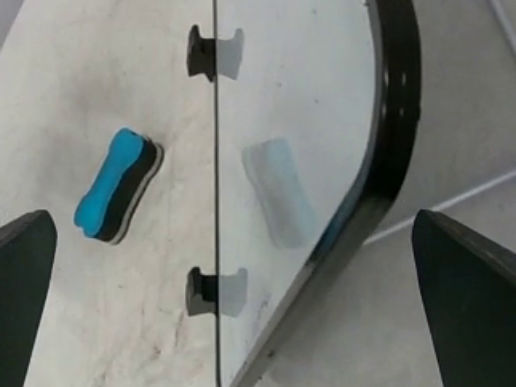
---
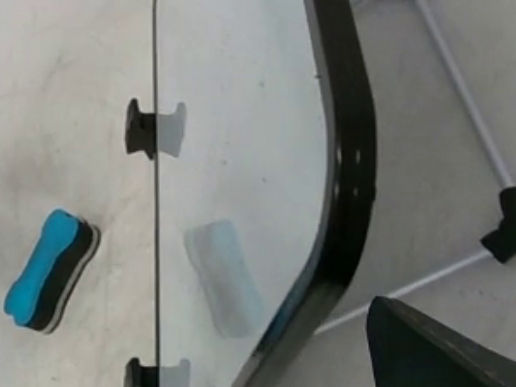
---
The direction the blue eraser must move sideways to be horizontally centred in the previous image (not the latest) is right.
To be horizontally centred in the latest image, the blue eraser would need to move right.
